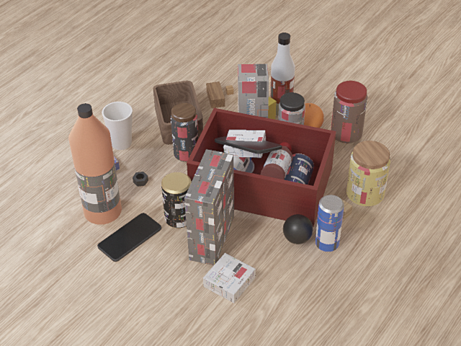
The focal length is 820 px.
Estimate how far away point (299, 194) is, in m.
1.797
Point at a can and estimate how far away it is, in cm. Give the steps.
Location: (329, 223)
Edge pixels: (317, 222), (341, 225)
Size in pixels = sqrt((341 - 317)**2 + (225 - 222)**2) = 24 px
Real size ~ 5.0 cm
Distance from the camera = focal length * real size / size in pixels = 820 * 5.0 / 24 = 170.8 cm
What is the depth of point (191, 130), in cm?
193.8
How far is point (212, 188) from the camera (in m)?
1.667
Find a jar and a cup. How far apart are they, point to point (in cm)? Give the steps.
Jar: at (349, 111), depth ~ 197.1 cm
Cup: at (119, 124), depth ~ 197.1 cm
Offset in the image plane ~ 55.8 cm
Depth offset = 197.1 - 197.1 = 0.0 cm
Distance = sqrt(offset in the image plane**2 + depth offset**2) = sqrt(55.8**2 + 0.0**2) = 55.8 cm
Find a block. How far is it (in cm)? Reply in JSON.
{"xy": [215, 94], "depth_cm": 215.0}
